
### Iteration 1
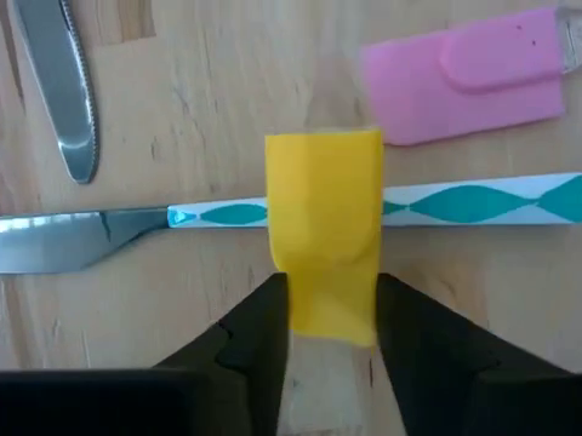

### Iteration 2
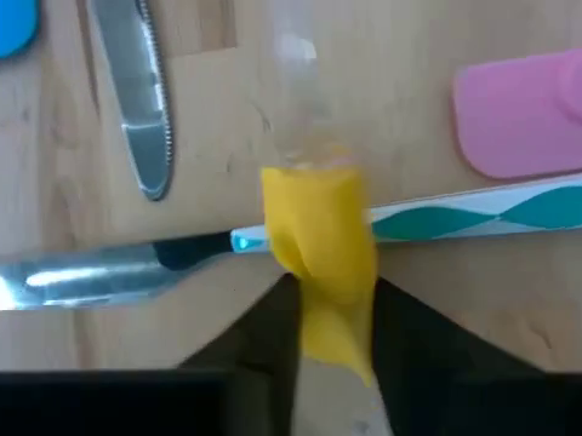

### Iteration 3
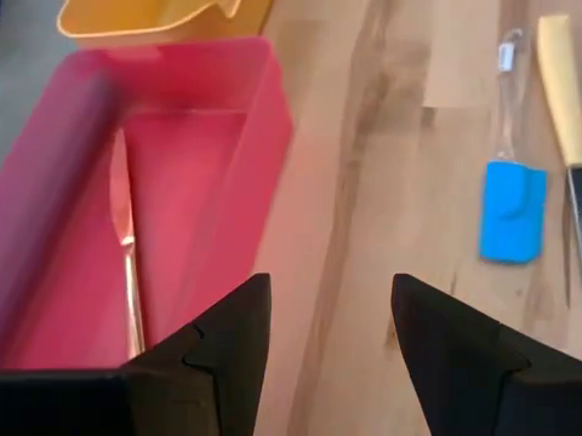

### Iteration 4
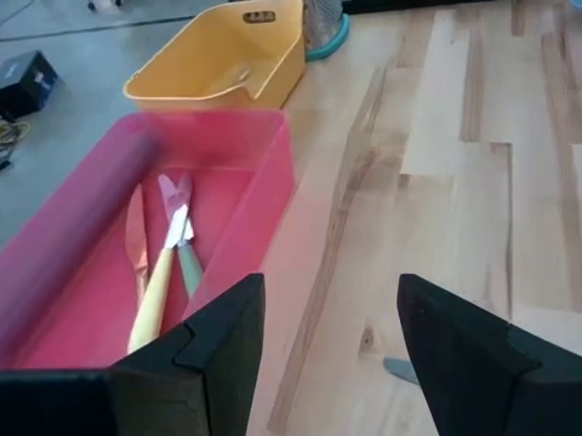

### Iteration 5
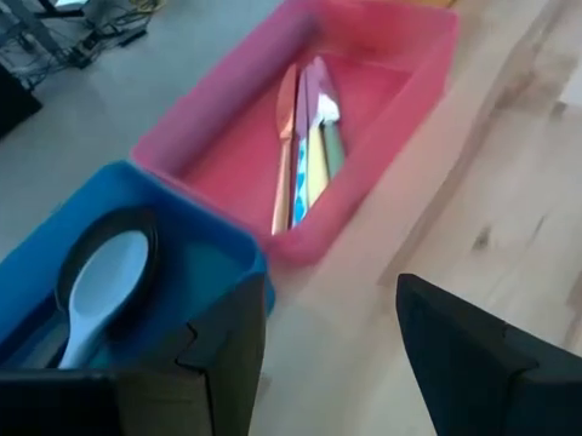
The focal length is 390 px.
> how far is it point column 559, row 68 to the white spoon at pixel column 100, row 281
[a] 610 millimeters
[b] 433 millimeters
b
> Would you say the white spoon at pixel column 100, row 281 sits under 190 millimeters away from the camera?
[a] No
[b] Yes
a
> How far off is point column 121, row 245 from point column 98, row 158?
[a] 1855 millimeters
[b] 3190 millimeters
a
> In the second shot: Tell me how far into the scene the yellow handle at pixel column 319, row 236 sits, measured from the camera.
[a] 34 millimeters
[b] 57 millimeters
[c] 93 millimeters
c
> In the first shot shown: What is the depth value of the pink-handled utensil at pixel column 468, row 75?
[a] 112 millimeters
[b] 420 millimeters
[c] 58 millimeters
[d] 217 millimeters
a
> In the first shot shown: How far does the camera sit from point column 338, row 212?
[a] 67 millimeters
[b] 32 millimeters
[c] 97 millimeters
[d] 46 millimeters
c
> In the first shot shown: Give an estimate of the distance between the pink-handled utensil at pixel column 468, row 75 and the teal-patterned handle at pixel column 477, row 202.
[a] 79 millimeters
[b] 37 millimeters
b
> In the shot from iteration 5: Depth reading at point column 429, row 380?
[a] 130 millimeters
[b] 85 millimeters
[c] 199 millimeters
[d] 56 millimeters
b
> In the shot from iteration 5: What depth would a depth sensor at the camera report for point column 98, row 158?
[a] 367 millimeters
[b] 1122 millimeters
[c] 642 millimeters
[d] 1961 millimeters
d
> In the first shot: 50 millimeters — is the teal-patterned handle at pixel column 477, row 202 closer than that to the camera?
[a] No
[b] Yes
a
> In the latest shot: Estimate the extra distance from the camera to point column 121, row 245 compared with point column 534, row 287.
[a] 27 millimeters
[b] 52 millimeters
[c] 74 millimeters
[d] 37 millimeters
c
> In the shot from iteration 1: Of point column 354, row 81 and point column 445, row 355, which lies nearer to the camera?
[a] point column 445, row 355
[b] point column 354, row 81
a
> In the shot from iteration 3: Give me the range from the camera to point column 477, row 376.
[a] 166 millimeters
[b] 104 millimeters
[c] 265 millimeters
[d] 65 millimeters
d
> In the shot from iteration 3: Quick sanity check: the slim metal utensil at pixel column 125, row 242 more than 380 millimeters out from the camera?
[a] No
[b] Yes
a
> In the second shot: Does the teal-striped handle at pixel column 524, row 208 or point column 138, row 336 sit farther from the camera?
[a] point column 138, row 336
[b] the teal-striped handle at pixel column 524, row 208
a
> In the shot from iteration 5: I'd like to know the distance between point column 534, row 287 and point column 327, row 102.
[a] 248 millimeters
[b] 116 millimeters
a
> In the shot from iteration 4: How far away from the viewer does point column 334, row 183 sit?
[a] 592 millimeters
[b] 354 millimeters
b
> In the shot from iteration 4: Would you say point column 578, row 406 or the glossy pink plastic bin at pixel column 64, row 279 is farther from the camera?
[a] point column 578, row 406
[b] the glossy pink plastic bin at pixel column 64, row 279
b
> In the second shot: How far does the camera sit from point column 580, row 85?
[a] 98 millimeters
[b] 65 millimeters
a
